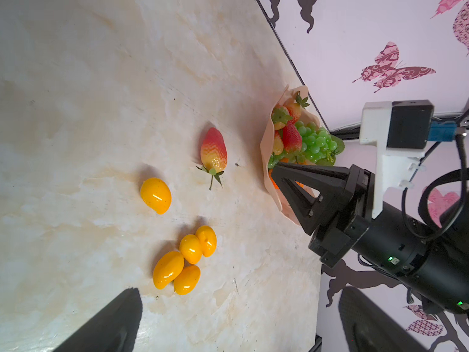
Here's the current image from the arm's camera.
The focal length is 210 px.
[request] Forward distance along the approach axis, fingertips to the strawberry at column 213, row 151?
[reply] 0.197 m
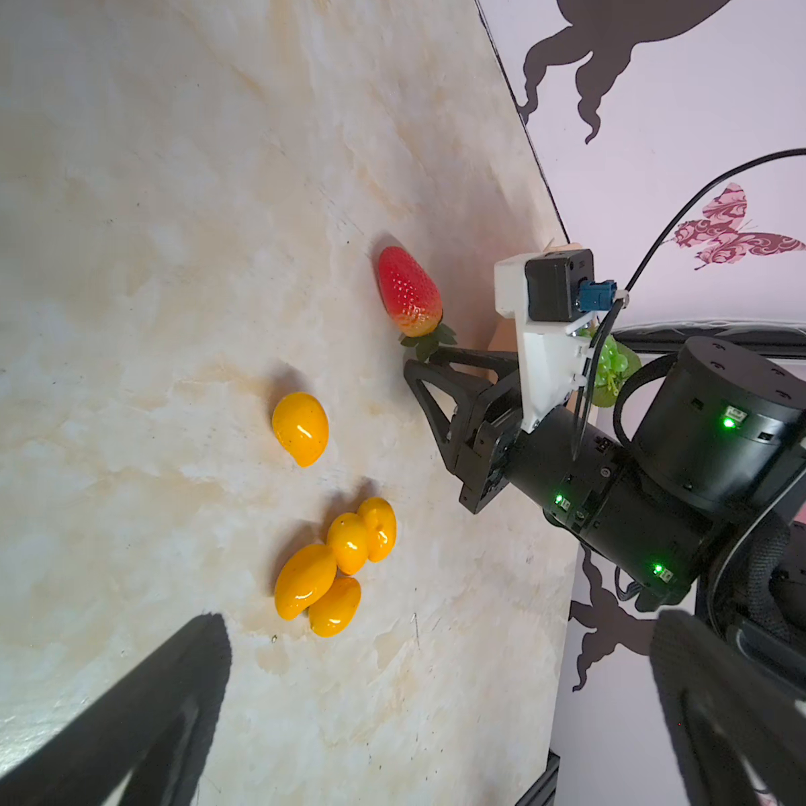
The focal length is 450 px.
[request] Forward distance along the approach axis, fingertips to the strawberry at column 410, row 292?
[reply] 0.227 m
